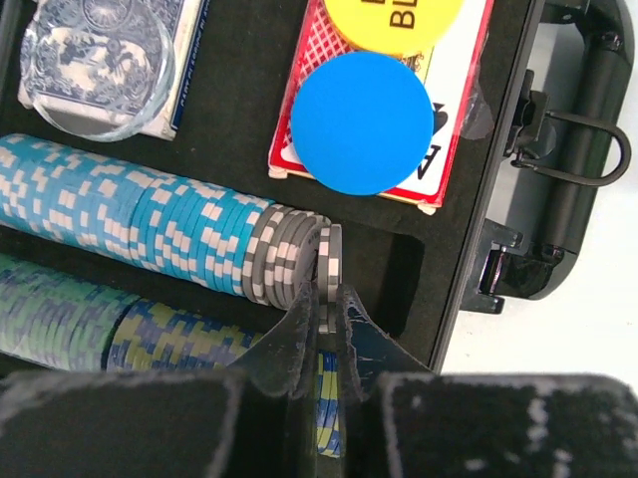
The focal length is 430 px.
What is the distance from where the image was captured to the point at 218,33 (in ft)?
0.553

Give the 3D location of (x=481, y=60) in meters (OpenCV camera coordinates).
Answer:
(0.060, -0.066, 0.156)

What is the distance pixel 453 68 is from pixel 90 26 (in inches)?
5.38

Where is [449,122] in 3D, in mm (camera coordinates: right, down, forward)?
(47, -41, 151)

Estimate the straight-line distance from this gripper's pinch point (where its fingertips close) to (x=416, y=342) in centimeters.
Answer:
4.3

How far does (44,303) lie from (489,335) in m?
0.198

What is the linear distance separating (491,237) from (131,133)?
14.4cm

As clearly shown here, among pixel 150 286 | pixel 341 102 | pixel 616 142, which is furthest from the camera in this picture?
pixel 616 142

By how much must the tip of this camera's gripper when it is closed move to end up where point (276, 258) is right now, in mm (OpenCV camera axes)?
(-19, -11, 4)

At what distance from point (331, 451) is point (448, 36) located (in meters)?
0.138

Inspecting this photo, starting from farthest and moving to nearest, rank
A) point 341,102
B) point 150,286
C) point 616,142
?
point 616,142
point 150,286
point 341,102

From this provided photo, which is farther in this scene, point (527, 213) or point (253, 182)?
point (527, 213)

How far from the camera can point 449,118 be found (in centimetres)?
15.1

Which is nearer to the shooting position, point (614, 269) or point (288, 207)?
point (288, 207)

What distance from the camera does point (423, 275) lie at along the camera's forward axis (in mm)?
163

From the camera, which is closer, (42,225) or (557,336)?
(42,225)

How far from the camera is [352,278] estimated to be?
6.98 inches

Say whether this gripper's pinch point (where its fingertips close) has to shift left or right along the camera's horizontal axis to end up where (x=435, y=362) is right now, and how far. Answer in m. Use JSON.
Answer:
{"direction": "right", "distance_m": 0.041}

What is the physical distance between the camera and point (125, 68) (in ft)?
0.537

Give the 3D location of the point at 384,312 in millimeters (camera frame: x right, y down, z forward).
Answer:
(27, 30, 175)

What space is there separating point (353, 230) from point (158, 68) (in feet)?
0.318

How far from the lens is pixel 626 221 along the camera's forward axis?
0.664ft

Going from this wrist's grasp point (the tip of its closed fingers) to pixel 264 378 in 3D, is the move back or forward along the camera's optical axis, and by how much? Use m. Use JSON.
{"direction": "back", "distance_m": 0.078}

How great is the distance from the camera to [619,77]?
0.182 meters

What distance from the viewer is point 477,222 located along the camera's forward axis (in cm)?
15.8

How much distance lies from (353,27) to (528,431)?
0.147m

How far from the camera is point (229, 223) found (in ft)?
0.508
